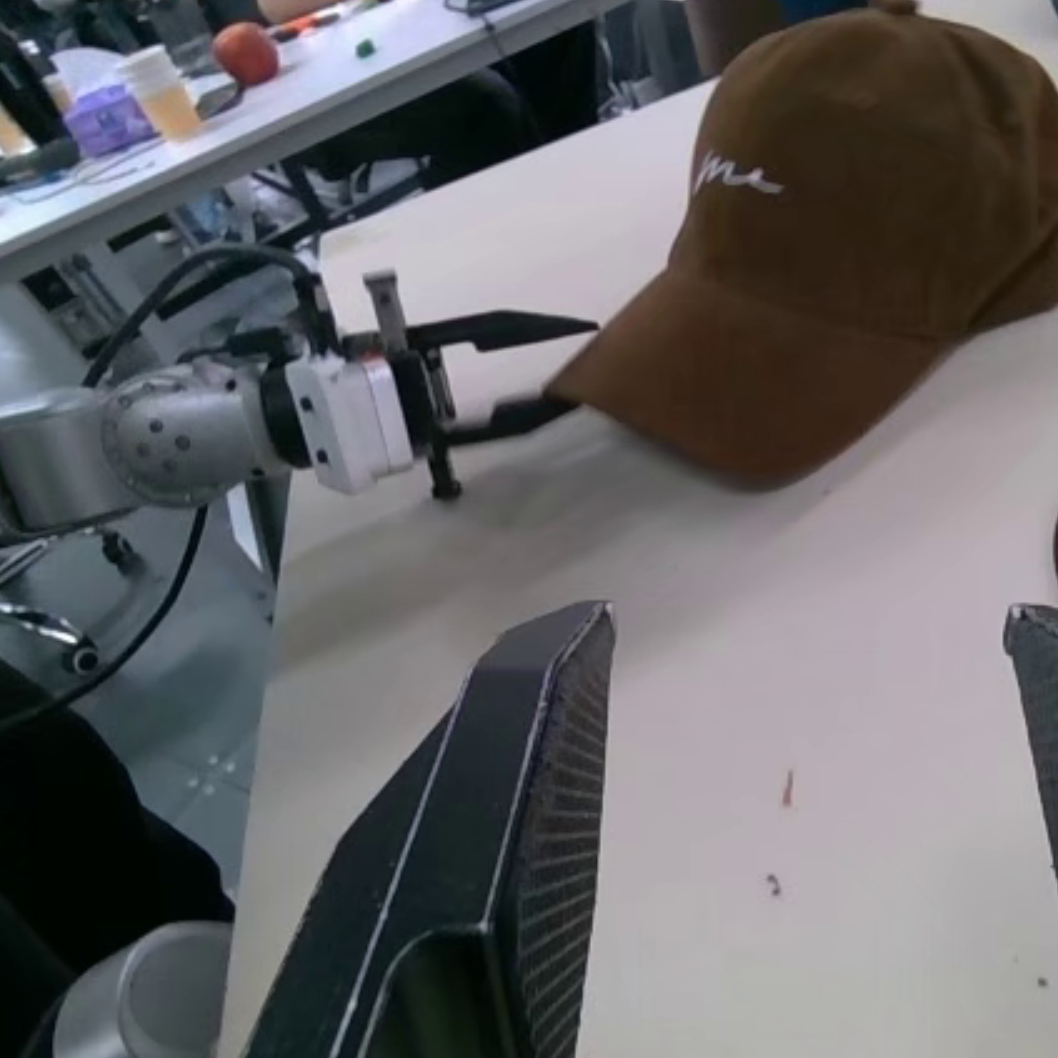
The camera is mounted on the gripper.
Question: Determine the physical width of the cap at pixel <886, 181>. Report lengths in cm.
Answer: 15.0

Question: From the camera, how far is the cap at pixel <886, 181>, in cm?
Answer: 41.3

